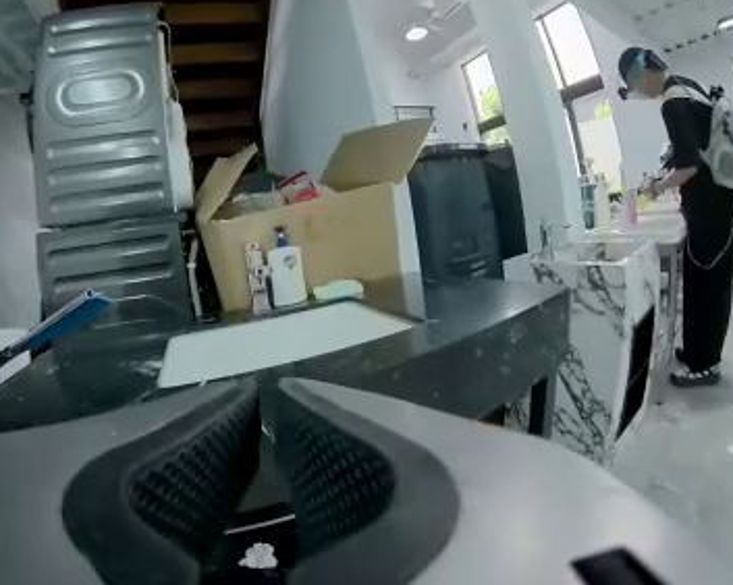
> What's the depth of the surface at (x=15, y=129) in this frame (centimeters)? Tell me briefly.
Looking through the camera, the surface at (x=15, y=129) is about 161.0 cm away.
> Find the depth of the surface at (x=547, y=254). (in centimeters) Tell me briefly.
In this image, the depth of the surface at (x=547, y=254) is roughly 131.0 cm.
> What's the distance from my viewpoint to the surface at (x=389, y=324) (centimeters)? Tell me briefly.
The surface at (x=389, y=324) appears at a camera distance of 59.9 cm.
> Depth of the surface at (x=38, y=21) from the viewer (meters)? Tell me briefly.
The distance between the lens and the surface at (x=38, y=21) is 0.774 m.
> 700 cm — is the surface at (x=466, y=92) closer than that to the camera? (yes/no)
yes
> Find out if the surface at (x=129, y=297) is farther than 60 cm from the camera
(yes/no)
yes
